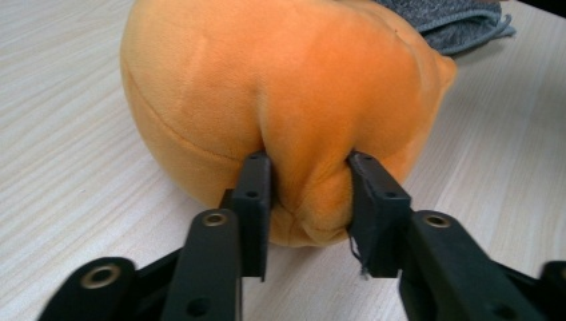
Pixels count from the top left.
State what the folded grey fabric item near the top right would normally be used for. It looks like a cloth or towel, which is normally used for wiping or drying things.
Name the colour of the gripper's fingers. Black
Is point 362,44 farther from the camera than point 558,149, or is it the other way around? point 558,149
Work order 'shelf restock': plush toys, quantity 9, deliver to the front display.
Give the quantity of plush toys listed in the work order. 9 plush toys
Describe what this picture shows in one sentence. A black two-fingered gripper is pinching a soft orange plush object on a pale wood-grain surface, with a grey cloth behind it.
